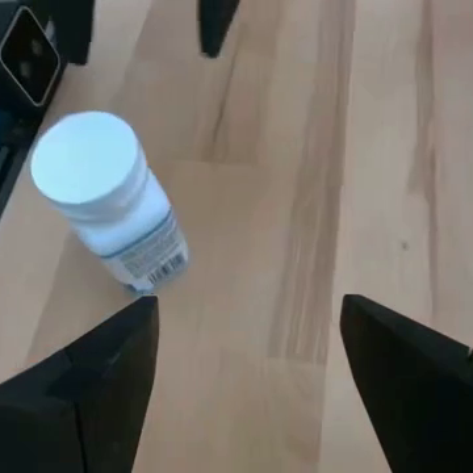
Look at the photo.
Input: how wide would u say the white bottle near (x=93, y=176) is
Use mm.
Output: 36 millimetres.
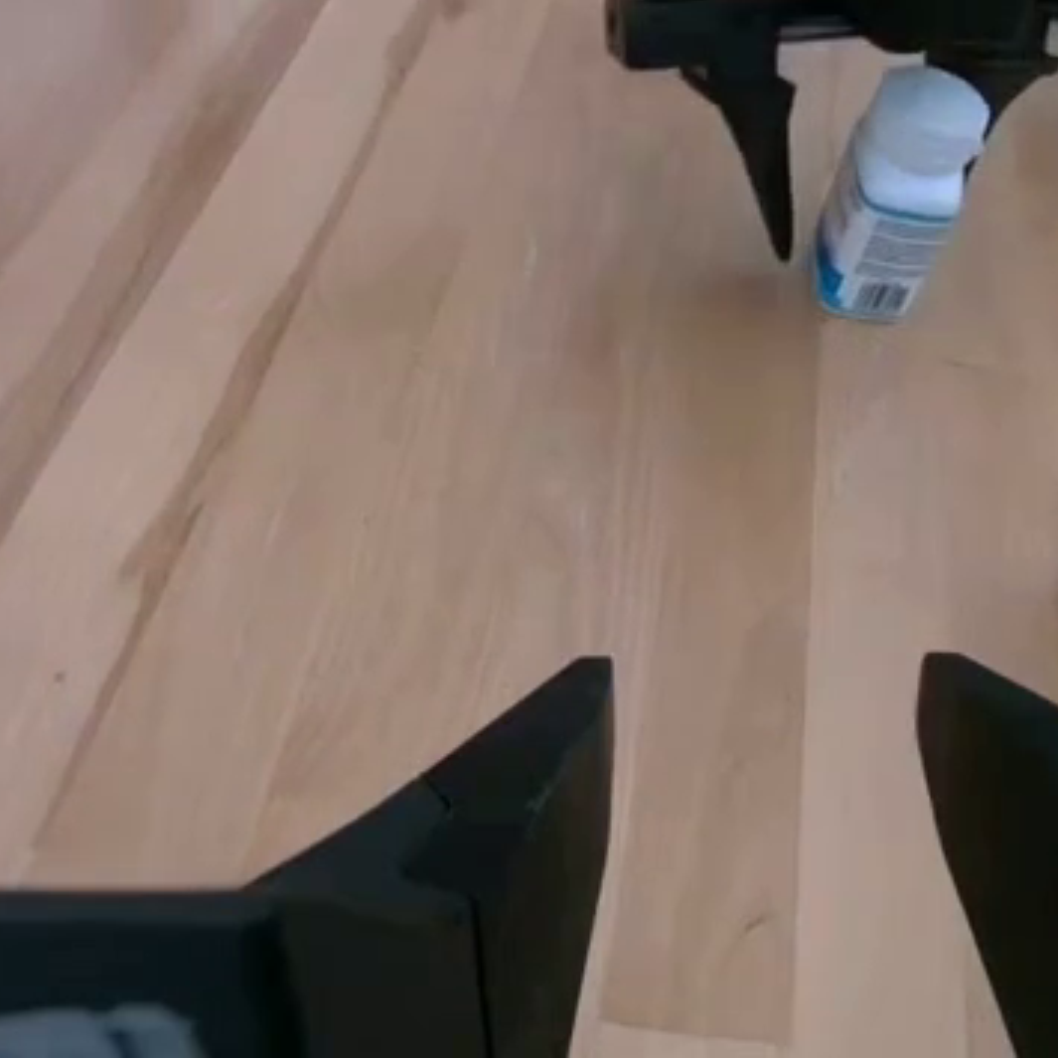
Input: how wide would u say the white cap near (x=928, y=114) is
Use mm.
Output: 39 millimetres.
